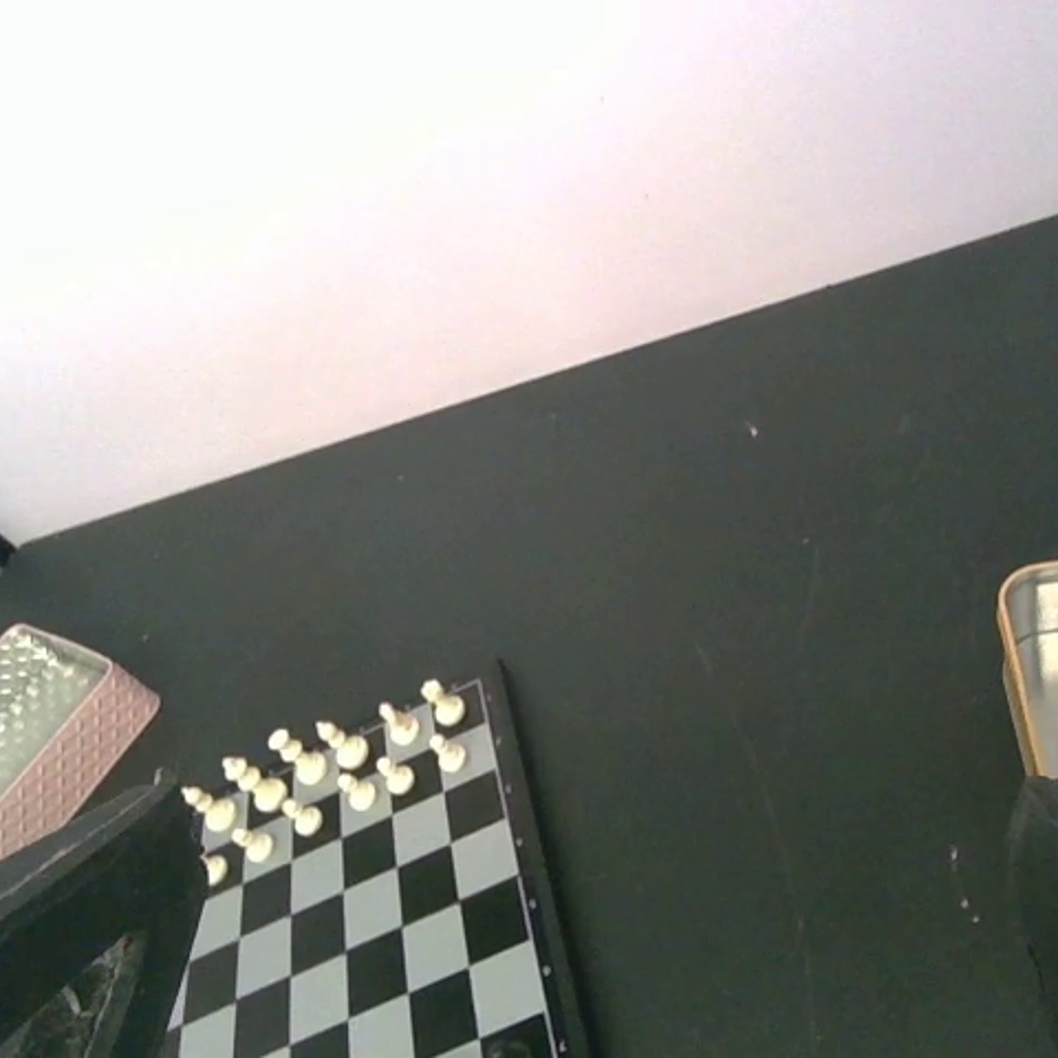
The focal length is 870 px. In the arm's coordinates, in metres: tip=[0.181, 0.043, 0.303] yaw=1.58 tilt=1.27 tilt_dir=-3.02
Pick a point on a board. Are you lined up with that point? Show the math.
Board: at (393, 935)
Where the gripper would land if it went straight down: below the picture
Error right in the picture ~ -0.214 m
Error up in the picture ~ 0.116 m
Picture right, in the arm's axes = (cos(yaw), sin(yaw)) = (cos(1.58), sin(1.58)) = (-0.009, 1.000)
Picture up, in the arm's axes = (-sin(yaw), cos(yaw)) = (-1.000, -0.009)
Move = error right * picture right + error up * picture up = -0.214 * (-0.009, 1.000) + 0.116 * (-1.000, -0.009) = (-0.114, -0.215) m
New position = tip + move = (0.181, 0.043) + (-0.114, -0.215) = (0.067, -0.172) m
Length of the move = sqrt((-0.114)**2 + (-0.215)**2) = 0.243 m
Lined up (within 0.02 m)? 0.243 >= 0.02, so no
